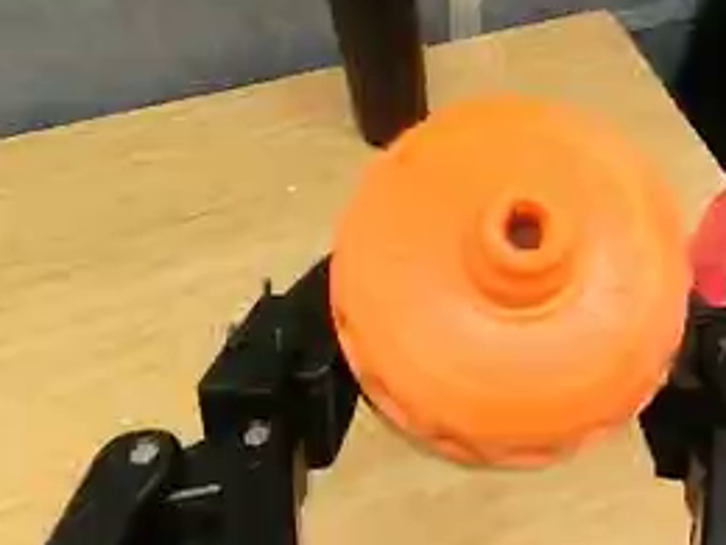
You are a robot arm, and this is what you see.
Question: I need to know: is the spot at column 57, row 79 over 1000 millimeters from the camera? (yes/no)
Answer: no

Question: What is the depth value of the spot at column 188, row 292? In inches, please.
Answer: Close to 23.8 inches.

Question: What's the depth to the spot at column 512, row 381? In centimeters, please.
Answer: Somewhere near 10.9 centimeters.

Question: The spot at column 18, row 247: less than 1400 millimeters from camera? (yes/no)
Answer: yes

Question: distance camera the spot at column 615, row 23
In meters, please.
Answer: 0.701 meters or so.

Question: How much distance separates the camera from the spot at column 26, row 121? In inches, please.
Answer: Roughly 28.3 inches from the viewpoint.

